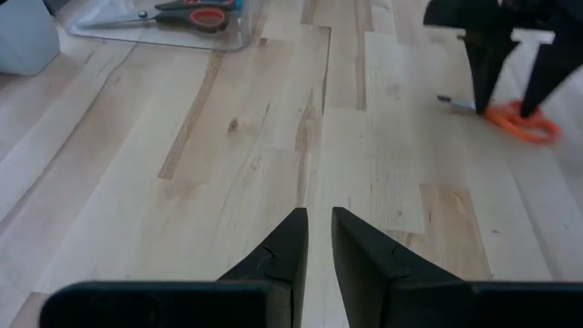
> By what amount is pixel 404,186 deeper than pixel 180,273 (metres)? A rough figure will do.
0.05 meters
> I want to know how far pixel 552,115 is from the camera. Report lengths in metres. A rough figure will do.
0.31 meters
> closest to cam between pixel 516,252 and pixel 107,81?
Pixel 516,252
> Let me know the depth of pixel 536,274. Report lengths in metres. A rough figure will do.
0.21 meters
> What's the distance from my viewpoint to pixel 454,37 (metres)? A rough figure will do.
0.39 meters
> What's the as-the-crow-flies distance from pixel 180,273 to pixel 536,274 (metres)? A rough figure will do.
0.25 meters
